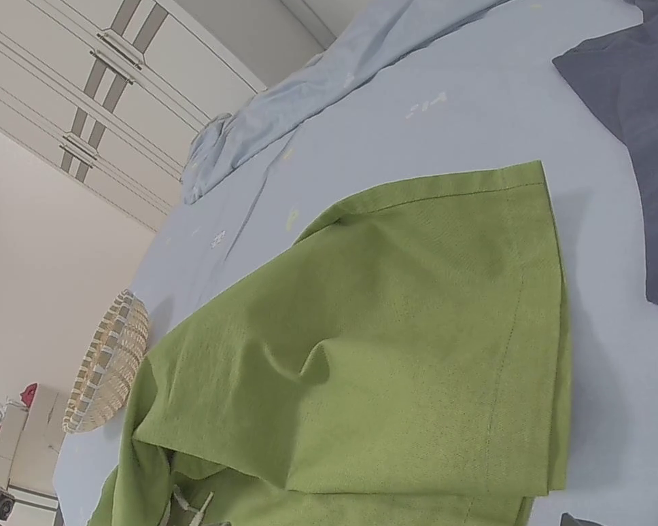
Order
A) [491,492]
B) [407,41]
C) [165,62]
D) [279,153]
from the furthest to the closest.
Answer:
[165,62] → [279,153] → [407,41] → [491,492]

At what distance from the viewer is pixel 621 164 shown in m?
0.171

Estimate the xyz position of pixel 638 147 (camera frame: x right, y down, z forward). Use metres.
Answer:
(0.176, -0.081, 0.162)

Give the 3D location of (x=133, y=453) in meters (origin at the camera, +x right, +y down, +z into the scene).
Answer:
(-0.147, 0.127, 0.215)

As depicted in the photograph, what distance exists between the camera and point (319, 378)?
0.190 m

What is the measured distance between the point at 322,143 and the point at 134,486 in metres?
0.485

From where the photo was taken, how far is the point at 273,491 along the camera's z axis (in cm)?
19.8

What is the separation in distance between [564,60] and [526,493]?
345 millimetres

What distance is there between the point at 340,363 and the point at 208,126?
128.1 cm

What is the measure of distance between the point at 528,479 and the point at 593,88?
0.283 meters

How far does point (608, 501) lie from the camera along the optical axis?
84 millimetres

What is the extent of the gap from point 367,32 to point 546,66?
1.449 ft

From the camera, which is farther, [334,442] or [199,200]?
[199,200]

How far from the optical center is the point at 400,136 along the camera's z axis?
37.7 cm

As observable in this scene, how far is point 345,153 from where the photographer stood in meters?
0.449

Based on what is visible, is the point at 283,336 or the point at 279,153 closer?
the point at 283,336

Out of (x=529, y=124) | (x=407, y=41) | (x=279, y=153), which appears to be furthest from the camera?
(x=279, y=153)

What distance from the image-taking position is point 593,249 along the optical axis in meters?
0.153

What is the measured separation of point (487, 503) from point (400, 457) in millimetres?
43

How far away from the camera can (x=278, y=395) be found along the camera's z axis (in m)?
0.195

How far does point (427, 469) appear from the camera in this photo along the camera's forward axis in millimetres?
120

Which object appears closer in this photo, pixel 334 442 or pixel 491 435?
pixel 491 435

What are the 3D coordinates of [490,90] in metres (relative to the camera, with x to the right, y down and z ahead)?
(0.149, -0.176, 0.318)
